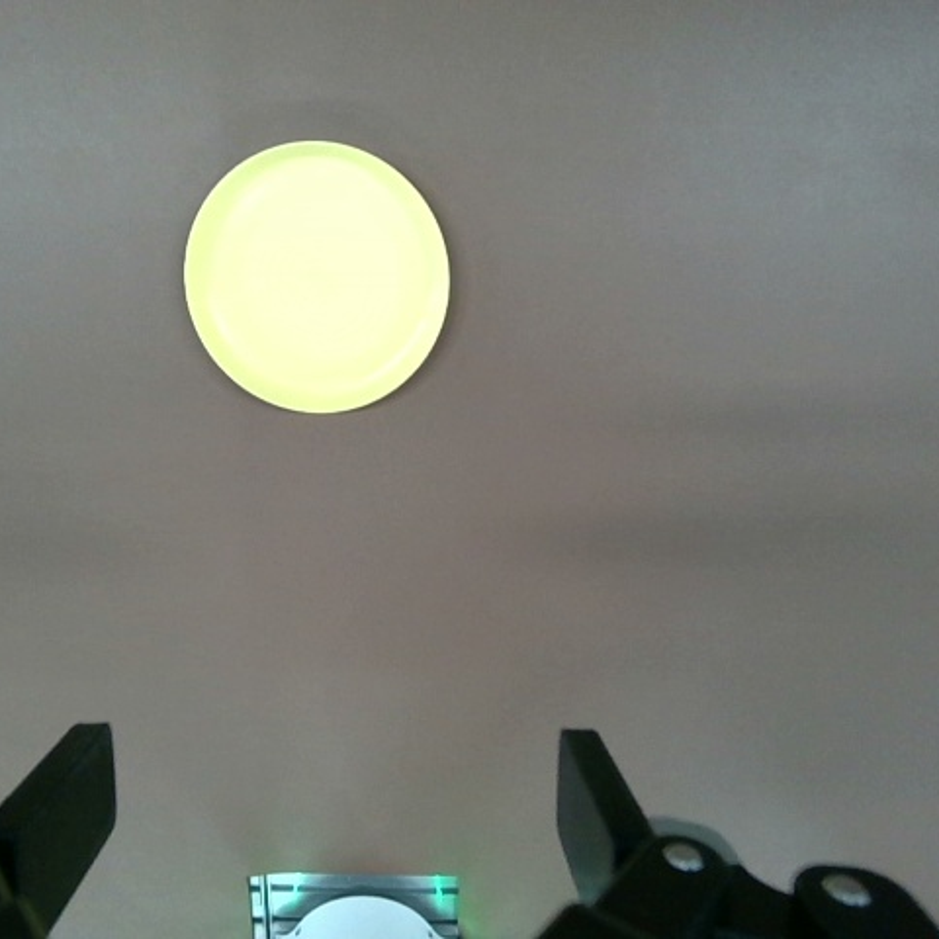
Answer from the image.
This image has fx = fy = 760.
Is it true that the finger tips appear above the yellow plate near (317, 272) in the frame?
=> No.
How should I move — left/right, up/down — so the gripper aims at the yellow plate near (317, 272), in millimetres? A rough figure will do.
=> Left 40 mm; up 157 mm.
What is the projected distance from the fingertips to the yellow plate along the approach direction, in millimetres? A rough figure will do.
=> 397 mm.
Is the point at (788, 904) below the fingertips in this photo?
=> Yes.
